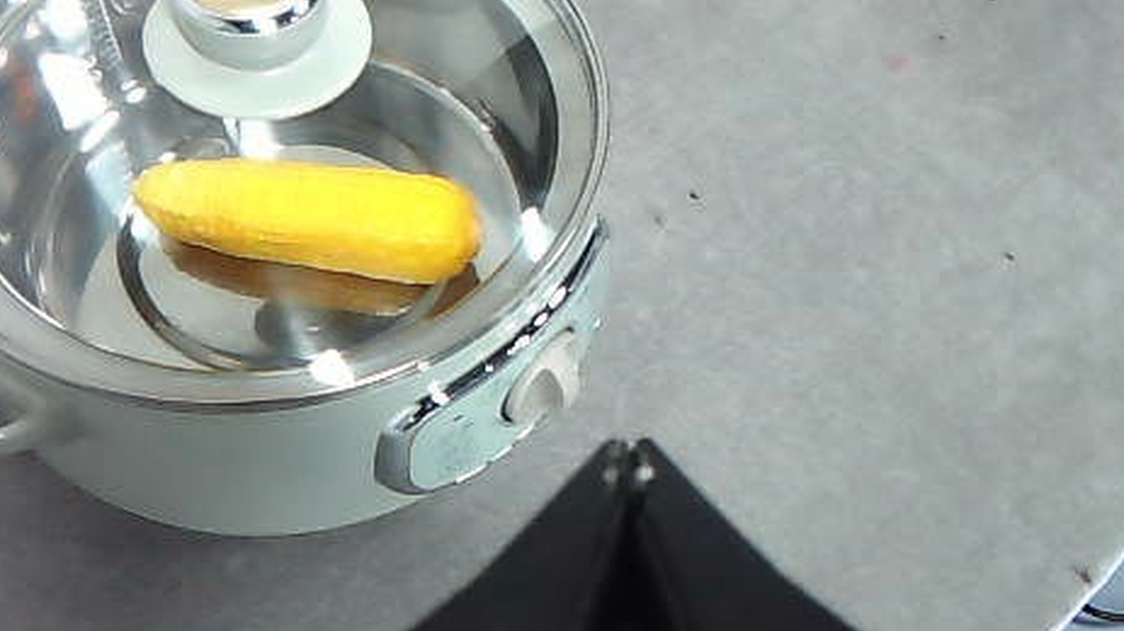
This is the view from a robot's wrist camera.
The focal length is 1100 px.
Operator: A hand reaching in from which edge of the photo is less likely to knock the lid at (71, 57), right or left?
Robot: Right
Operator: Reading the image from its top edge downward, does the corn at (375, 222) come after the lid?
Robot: Yes
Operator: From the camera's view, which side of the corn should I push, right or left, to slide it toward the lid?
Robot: Right
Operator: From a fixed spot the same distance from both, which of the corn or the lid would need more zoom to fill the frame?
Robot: The corn
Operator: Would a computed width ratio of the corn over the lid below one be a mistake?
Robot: No
